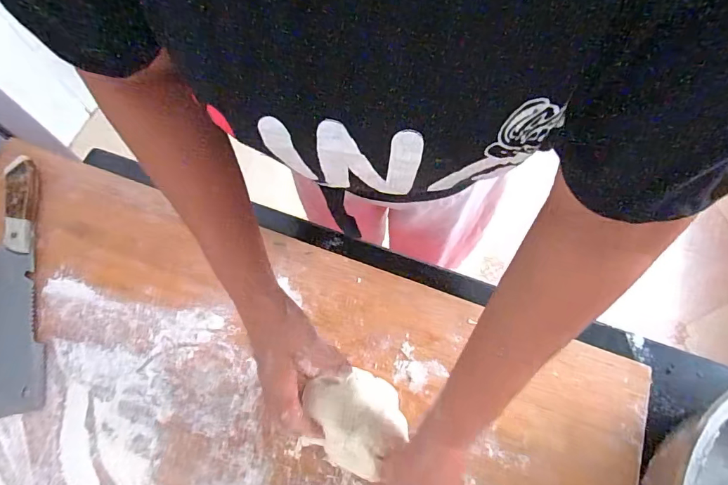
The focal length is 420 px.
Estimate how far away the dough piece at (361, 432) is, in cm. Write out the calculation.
Opposite edges: (359, 368), (359, 479)
Physical size ≈ 11.1 cm
Size in the image = 479 − 368 = 111 px
Depth = focal length × physical size / size in the image = 420 × 11.1 / 111 = 42.0 cm
